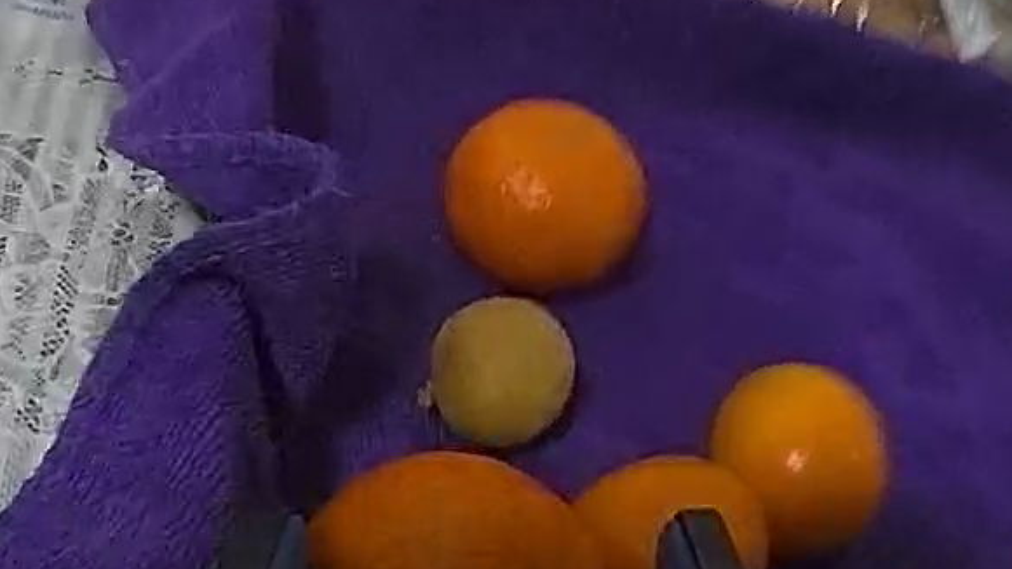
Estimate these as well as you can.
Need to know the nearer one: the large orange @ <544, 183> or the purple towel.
The large orange
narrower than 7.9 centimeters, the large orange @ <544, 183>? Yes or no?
Yes
